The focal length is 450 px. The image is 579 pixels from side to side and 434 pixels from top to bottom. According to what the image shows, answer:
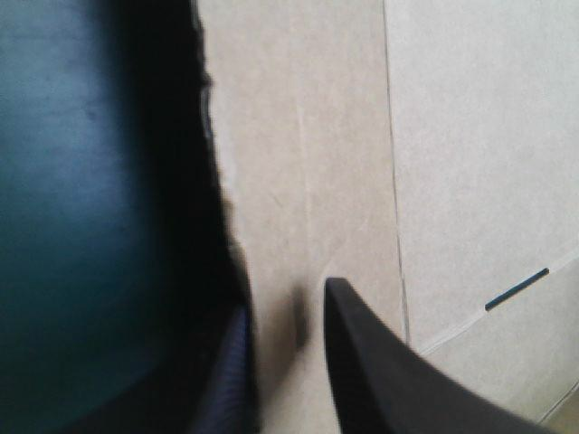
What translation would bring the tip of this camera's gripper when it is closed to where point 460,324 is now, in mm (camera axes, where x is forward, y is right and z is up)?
(91, 80, -29)

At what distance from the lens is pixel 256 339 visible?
0.12 m

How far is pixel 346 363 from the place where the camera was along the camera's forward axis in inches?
3.67

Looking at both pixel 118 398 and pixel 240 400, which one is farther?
pixel 240 400

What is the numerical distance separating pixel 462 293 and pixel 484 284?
1.7cm

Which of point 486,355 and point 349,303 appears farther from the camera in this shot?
point 486,355

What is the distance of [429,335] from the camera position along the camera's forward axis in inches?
7.81

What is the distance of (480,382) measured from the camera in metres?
0.23

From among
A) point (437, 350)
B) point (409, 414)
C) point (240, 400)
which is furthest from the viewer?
point (437, 350)

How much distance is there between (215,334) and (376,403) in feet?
0.11

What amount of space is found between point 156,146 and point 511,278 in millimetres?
195

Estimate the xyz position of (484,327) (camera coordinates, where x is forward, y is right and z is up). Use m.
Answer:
(0.222, 0.097, -0.066)

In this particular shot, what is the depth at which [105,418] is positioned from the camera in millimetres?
62

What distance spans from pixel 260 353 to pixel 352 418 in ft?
0.12

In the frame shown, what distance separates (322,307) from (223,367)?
0.06m

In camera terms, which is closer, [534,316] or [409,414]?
[409,414]

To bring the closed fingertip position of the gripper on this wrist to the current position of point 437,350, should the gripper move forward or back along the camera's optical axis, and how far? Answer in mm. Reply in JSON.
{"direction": "forward", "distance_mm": 83}

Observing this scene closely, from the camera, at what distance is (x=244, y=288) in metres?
0.11

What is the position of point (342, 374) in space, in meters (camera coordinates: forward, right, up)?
(0.098, 0.012, -0.039)

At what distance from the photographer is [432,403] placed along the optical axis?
0.07m

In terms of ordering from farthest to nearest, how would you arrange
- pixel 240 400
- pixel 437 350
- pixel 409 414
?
1. pixel 437 350
2. pixel 240 400
3. pixel 409 414

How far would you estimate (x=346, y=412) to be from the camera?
0.10 metres

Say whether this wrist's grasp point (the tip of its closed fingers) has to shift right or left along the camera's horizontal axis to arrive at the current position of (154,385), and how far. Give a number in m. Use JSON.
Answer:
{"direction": "left", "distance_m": 0.022}

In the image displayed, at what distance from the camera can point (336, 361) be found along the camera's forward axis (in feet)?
0.34

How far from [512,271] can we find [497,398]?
0.227ft

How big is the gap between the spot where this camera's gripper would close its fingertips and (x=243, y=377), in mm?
24

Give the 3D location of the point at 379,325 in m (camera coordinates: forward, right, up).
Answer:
(0.091, 0.019, -0.027)
